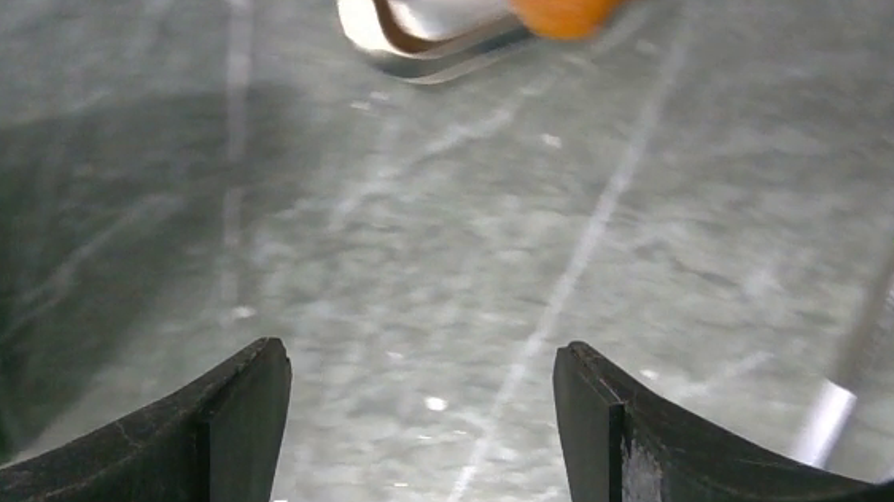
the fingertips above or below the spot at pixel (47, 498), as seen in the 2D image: above
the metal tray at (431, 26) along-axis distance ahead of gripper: 20 cm
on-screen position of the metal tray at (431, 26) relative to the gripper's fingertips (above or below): above
